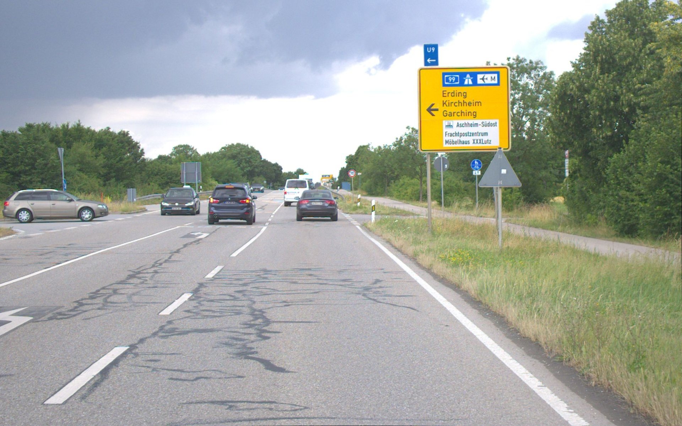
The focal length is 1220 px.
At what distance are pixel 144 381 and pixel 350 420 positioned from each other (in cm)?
217

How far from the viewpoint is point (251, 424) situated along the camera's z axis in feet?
25.3

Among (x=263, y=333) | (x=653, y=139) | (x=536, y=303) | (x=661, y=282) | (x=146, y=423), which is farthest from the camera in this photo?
(x=653, y=139)

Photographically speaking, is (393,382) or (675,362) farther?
(393,382)

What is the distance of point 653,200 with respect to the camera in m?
35.4

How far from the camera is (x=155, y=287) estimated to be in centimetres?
1814

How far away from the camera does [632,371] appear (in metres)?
8.84

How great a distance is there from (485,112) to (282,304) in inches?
779

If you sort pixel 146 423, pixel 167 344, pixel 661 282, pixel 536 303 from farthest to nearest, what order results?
pixel 661 282, pixel 536 303, pixel 167 344, pixel 146 423

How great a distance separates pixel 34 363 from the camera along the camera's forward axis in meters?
10.3

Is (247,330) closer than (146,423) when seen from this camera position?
No

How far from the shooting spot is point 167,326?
1305 cm

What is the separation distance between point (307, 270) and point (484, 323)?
8.49 m

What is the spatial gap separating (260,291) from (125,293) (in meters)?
1.92

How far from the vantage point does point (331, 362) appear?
34.4 ft

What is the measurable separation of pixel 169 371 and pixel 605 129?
33.4 m

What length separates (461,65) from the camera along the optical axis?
1354 inches

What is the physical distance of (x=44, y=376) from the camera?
31.7 feet

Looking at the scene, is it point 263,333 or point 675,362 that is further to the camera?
point 263,333

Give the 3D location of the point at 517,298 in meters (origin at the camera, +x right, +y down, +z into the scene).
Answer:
(2.07, 1.04, 14.13)

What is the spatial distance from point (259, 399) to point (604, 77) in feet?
116

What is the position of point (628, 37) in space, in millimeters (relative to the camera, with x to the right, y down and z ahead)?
(10092, -5944, 42387)

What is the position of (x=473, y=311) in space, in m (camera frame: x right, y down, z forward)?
(1.63, 1.23, 14.72)
